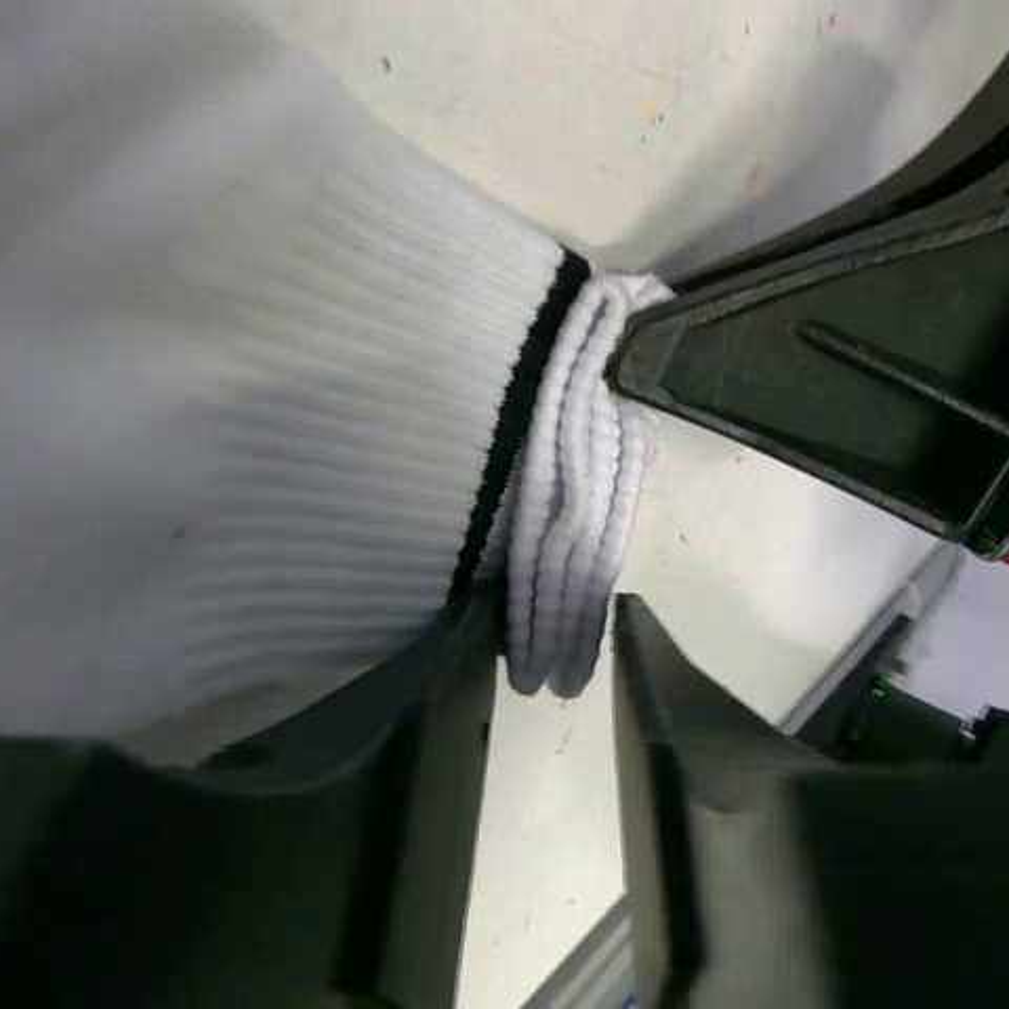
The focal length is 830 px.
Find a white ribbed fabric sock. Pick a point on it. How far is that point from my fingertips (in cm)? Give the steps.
Where the fingertips would meet: pixel (552, 608), depth ≈ 14.9 cm
White ribbed fabric sock: pixel (236, 345), depth ≈ 9.9 cm
Ahead = object depth - fingertip depth = 9.9 - 14.9 = -5.0 cm
Right of the fingertips ≈ -3.6 cm
Down from the fingertips ≈ -3.8 cm
Total distance = √(ahead² + right² + down²) = √((-5.0)² + (-3.6)² + (-3.8)²) = 7.2 cm
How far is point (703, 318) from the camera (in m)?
0.144
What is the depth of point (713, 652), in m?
0.285
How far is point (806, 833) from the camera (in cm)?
3.3
